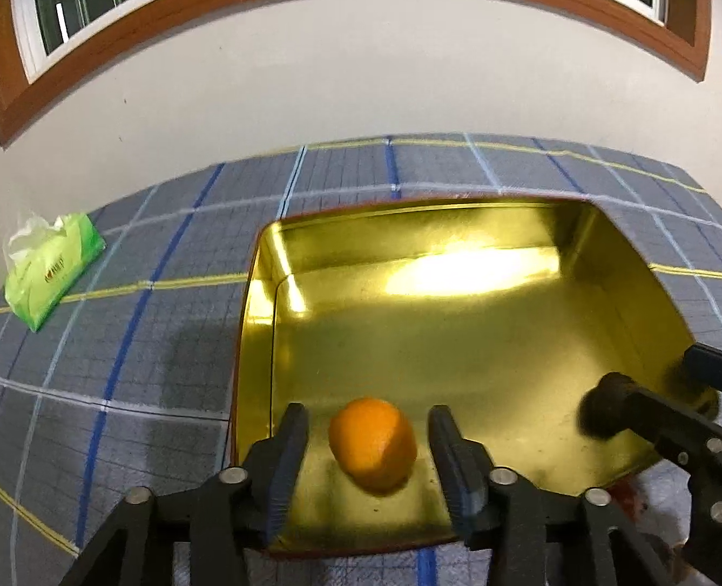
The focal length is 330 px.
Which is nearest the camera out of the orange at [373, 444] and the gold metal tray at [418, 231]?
The orange is nearer the lens.
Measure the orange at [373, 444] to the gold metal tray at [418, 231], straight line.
The distance is about 14.2 centimeters.
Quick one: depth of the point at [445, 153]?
Roughly 35.2 centimeters.
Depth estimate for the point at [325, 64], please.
Looks like 41.9 centimeters.
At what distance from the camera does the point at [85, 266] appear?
28.1 centimeters.
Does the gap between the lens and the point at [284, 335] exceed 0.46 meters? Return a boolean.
False
